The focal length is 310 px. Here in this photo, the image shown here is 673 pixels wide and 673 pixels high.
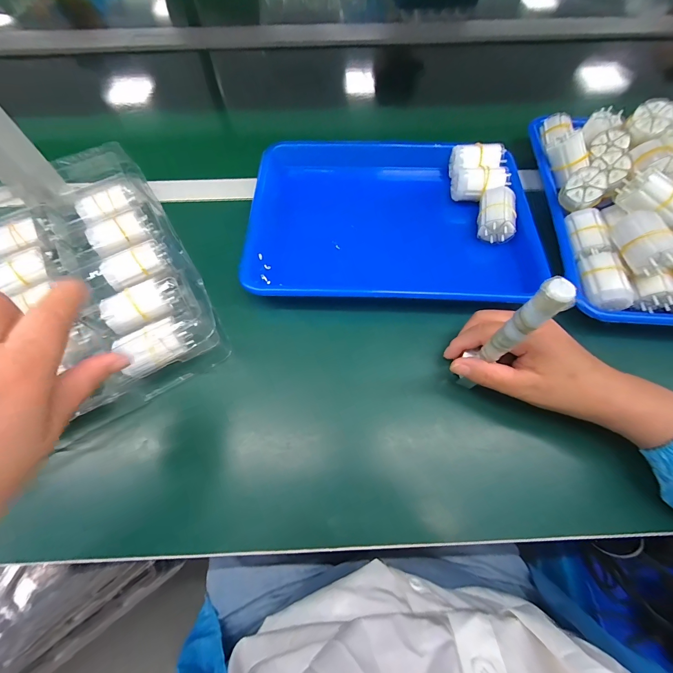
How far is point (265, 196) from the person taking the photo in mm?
394

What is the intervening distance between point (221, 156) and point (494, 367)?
5.017 feet

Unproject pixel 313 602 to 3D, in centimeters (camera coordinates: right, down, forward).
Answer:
(-2.2, 25.7, 30.4)

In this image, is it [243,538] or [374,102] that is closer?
[243,538]

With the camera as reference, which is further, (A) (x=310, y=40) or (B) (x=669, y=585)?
(A) (x=310, y=40)

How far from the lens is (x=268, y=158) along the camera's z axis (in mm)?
412

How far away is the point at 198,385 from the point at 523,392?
1.299ft

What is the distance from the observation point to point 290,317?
1.613 feet

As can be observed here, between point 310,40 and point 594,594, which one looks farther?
point 310,40

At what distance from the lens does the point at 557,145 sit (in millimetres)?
385

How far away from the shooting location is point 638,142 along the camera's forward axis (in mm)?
371

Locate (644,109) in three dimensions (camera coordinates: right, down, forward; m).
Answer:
(0.357, -0.263, 0.365)

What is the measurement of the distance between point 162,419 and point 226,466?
110 mm

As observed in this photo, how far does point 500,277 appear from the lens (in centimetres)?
37.3

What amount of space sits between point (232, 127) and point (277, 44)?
340mm

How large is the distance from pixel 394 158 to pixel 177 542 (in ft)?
1.865

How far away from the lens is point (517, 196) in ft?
1.255

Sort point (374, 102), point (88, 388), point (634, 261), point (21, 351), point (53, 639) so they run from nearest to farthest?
1. point (21, 351)
2. point (88, 388)
3. point (634, 261)
4. point (53, 639)
5. point (374, 102)

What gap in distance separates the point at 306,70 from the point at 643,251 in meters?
1.509

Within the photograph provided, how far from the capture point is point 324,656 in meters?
0.209

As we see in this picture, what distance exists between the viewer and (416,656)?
0.199 meters

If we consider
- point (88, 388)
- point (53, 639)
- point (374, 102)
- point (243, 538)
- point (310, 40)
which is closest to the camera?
point (88, 388)

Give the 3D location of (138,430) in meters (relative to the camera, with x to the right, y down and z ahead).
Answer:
(-0.241, 0.113, 0.382)
